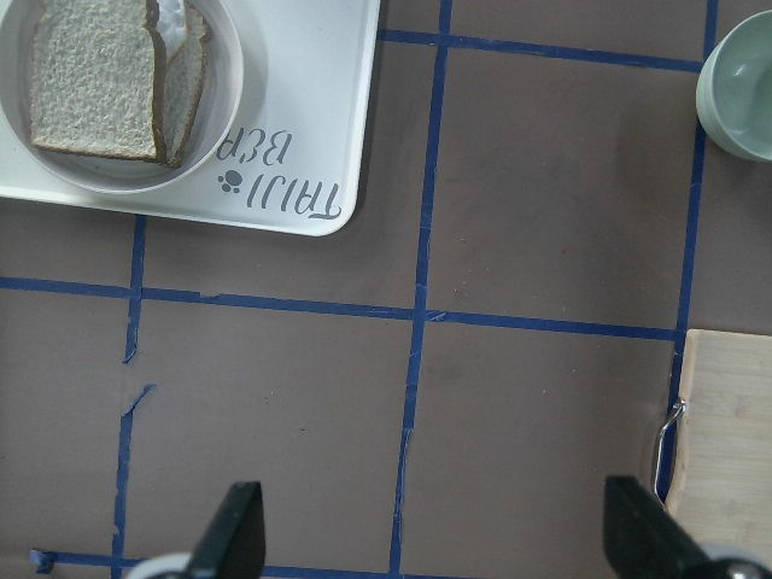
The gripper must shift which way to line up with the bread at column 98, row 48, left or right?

left

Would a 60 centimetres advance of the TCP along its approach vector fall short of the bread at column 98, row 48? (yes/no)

no

